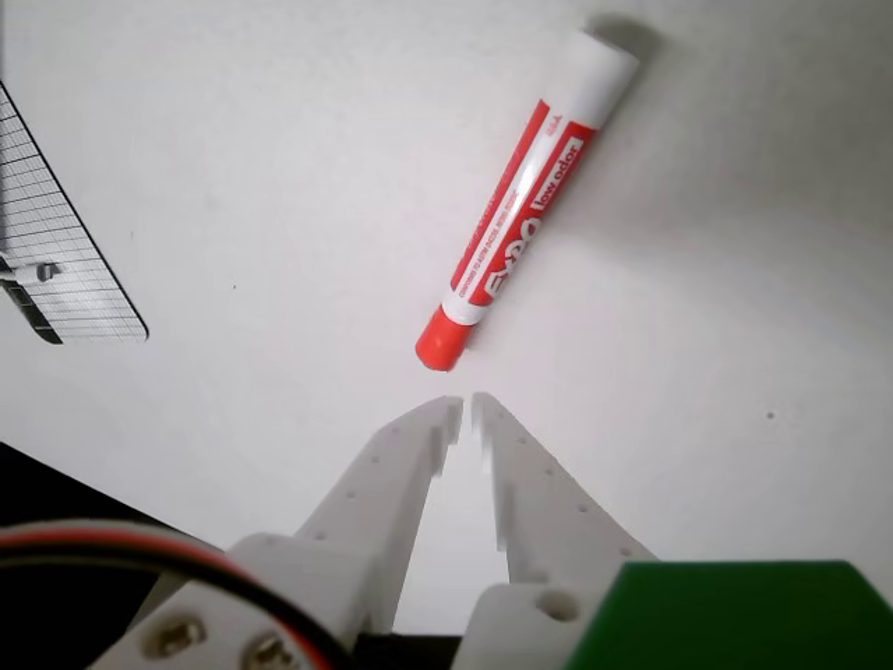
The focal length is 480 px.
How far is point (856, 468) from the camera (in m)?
0.166
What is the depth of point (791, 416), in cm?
16.0
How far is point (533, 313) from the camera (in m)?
0.160
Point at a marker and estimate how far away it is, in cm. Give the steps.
Pixel: (519, 210)
Opposite edges: (444, 370), (609, 42)
Apparent size = sqrt((609 - 444)**2 + (370 - 42)**2) = 367 px
True size ~ 10.0 cm
Depth = focal length * true size / apparent size = 480 * 10.0 / 367 = 13.1 cm
